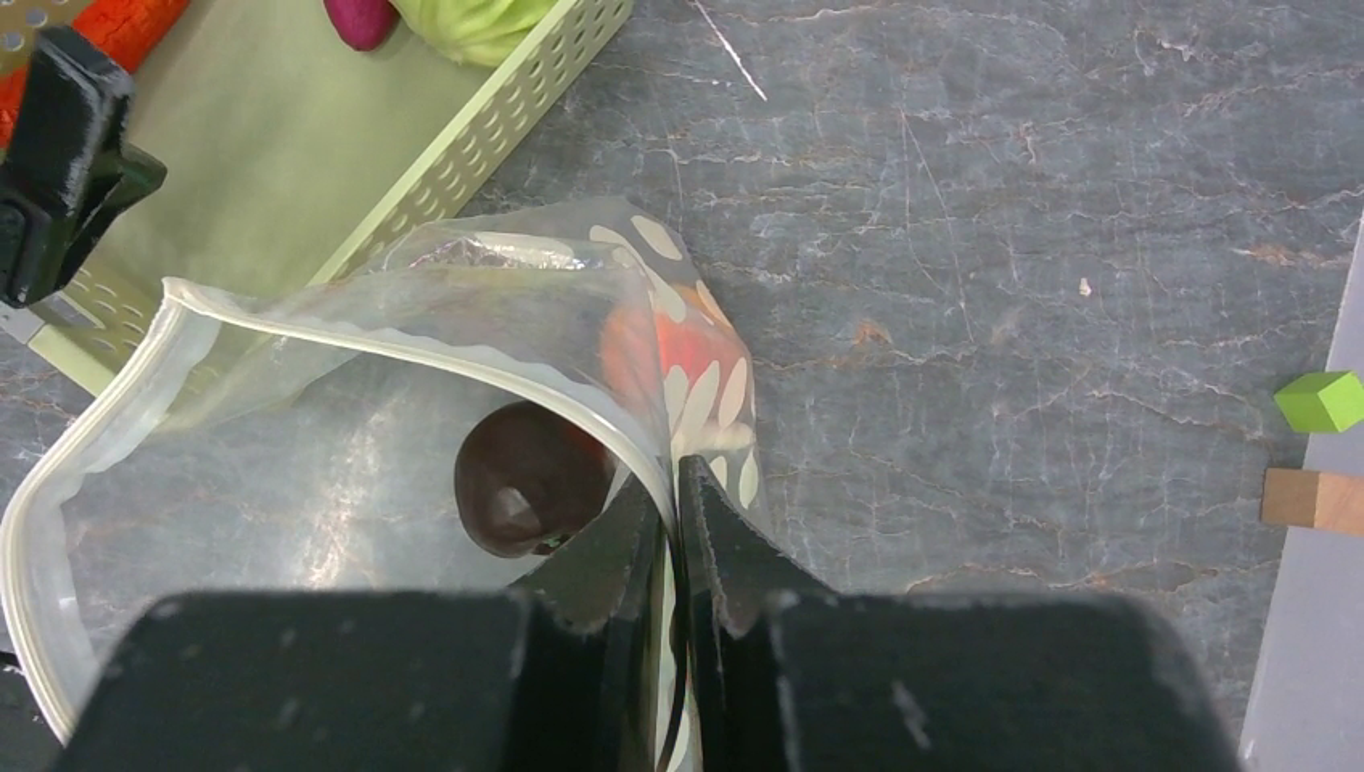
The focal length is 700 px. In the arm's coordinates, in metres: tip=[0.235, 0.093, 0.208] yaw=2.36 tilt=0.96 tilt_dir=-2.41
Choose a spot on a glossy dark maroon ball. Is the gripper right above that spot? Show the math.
Glossy dark maroon ball: pixel (531, 480)
Spot straight below the gripper: (641, 450)
Offset right in the image ≈ -0.044 m
Offset up in the image ≈ -0.010 m
Image right, in the arm's axes = (cos(yaw), sin(yaw)) = (cos(2.36), sin(2.36)) = (-0.710, 0.704)
Image up, in the arm's axes = (-sin(yaw), cos(yaw)) = (-0.704, -0.710)
Move = offset right × image right + offset up × image up = -0.044 × (-0.710, 0.704) + (-0.010) × (-0.704, -0.710) = (0.038, -0.024) m
Goal = tip + move = (0.235, 0.093) + (0.038, -0.024) = (0.273, 0.069) m
Length of the move = √(0.038² + (-0.024)²) = 0.045 m
Lined up (within 0.02 m)? 0.045 ≥ 0.02, so no
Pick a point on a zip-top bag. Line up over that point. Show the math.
Zip-top bag: pixel (322, 467)
Spot straight below the gripper: (641, 450)
Offset right in the image ≈ -0.154 m
Offset up in the image ≈ -0.008 m
Image right, in the arm's axes = (cos(yaw), sin(yaw)) = (cos(2.36), sin(2.36)) = (-0.710, 0.704)
Image up, in the arm's axes = (-sin(yaw), cos(yaw)) = (-0.704, -0.710)
Move = offset right × image right + offset up × image up = -0.154 × (-0.710, 0.704) + (-0.008) × (-0.704, -0.710) = (0.115, -0.103) m
Goal = tip + move = (0.235, 0.093) + (0.115, -0.103) = (0.350, -0.010) m
Length of the move = √(0.115² + (-0.103)²) = 0.154 m
Already lined up (within 0.02 m)? 0.154 ≥ 0.02, so no
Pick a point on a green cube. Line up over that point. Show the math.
Green cube: pixel (1327, 399)
Spot straight below the gripper: (641, 450)
Offset right in the image ≈ 0.355 m
Offset up in the image ≈ 0.026 m
Image right, in the arm's axes = (cos(yaw), sin(yaw)) = (cos(2.36), sin(2.36)) = (-0.710, 0.704)
Image up, in the arm's axes = (-sin(yaw), cos(yaw)) = (-0.704, -0.710)
Move = offset right × image right + offset up × image up = 0.355 × (-0.710, 0.704) + 0.026 × (-0.704, -0.710) = (-0.270, 0.231) m
Goal = tip + move = (0.235, 0.093) + (-0.270, 0.231) = (-0.035, 0.324) m
Length of the move = √((-0.270)² + 0.231²) = 0.355 m
Already lined up (within 0.02 m)? 0.355 ≥ 0.02, so no
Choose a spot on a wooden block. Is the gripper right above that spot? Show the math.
Wooden block: pixel (1311, 499)
Spot straight below the gripper: (641, 450)
Offset right in the image ≈ 0.342 m
Offset up in the image ≈ -0.025 m
Image right, in the arm's axes = (cos(yaw), sin(yaw)) = (cos(2.36), sin(2.36)) = (-0.710, 0.704)
Image up, in the arm's axes = (-sin(yaw), cos(yaw)) = (-0.704, -0.710)
Move = offset right × image right + offset up × image up = 0.342 × (-0.710, 0.704) + (-0.025) × (-0.704, -0.710) = (-0.225, 0.259) m
Goal = tip + move = (0.235, 0.093) + (-0.225, 0.259) = (0.010, 0.352) m
Length of the move = √((-0.225)² + 0.259²) = 0.343 m
Lined up (within 0.02 m)? 0.343 ≥ 0.02, so no
